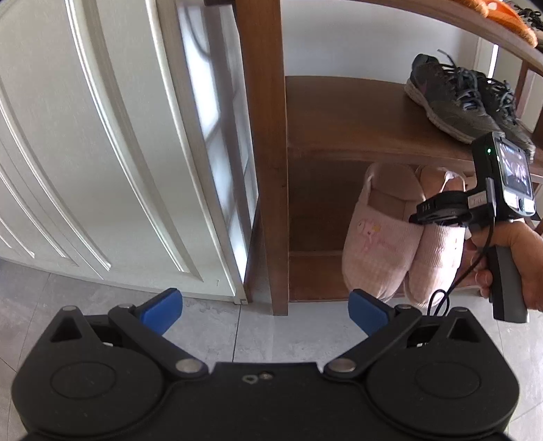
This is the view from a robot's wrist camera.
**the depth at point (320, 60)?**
It's roughly 52.5 cm from the lens.

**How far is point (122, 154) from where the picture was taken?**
Point (122, 154) sits about 28.3 cm away.

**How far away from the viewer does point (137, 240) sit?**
Point (137, 240) sits about 42.6 cm away.

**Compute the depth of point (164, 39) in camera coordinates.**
Depth: 19.2 cm.

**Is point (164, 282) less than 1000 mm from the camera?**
yes

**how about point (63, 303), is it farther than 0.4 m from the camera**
yes

